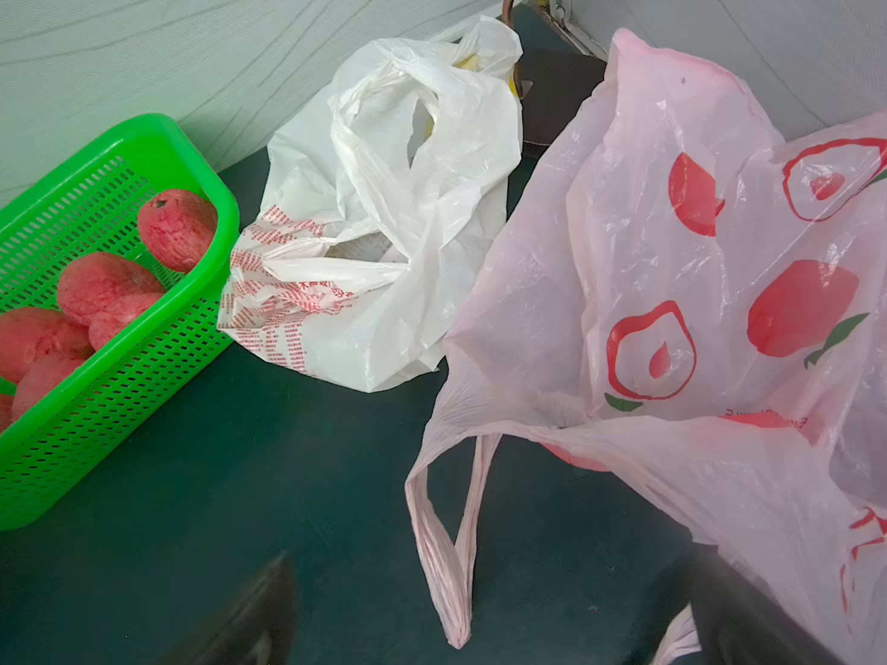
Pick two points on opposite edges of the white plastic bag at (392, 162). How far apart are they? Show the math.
Actual size ≈ 26.4 cm
Endpoints: (321, 378), (432, 43)
Apparent size = √((432 − 321)² + (378 − 43)²) = 353 px
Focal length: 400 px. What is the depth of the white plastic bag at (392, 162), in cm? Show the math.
Depth = focal length × actual size ÷ apparent size = 400 × 26.4 ÷ 353 = 29.9 cm
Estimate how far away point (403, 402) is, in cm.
33.5
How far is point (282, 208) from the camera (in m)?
0.341
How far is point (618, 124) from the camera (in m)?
0.213
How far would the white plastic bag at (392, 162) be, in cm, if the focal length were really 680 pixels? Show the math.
Depth = focal length × actual size ÷ apparent size = 680 × 26.4 ÷ 353 = 50.9 cm
